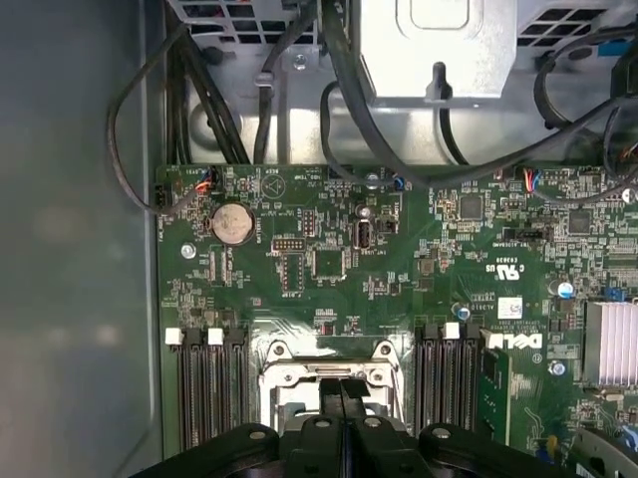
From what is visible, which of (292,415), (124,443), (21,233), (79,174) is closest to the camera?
(21,233)

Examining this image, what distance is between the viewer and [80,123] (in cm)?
14.2

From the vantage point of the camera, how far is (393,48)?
4.74 inches

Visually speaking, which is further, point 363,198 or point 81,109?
point 363,198

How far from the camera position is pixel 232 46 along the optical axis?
0.208 metres

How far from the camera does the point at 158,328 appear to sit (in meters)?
0.208

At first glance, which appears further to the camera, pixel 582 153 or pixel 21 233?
pixel 582 153

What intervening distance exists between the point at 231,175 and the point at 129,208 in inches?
2.05

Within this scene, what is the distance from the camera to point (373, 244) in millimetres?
208

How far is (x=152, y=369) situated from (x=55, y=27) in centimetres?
15.6

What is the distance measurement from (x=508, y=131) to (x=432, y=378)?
14.3 cm

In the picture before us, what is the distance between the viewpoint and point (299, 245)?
20.8 cm

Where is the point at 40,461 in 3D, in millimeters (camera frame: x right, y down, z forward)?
(-86, 67, 121)

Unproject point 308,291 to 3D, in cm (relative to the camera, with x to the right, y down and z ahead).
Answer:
(-0.5, 2.5, 20.9)

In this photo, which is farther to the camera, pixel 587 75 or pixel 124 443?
pixel 587 75

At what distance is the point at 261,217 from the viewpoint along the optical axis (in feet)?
0.677

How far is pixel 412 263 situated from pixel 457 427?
108 millimetres

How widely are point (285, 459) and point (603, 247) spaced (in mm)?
203

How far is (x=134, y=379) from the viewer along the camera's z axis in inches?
7.32

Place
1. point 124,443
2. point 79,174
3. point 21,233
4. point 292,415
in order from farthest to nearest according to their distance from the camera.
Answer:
point 292,415, point 124,443, point 79,174, point 21,233

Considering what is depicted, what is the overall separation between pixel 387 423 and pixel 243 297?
4.54 inches

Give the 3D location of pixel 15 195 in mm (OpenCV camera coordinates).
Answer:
(-86, -14, 111)

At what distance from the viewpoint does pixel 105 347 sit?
160mm
